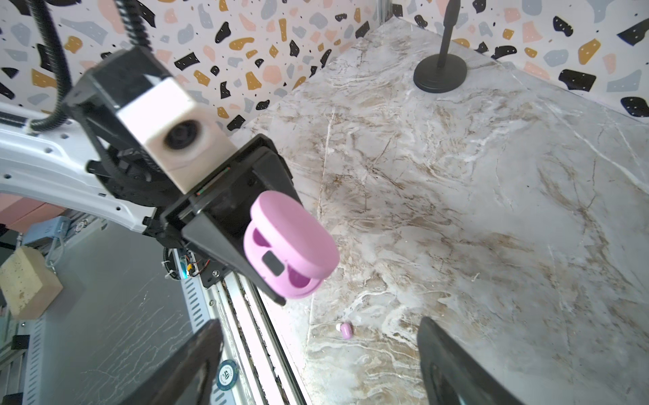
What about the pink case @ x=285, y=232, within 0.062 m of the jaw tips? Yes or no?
yes
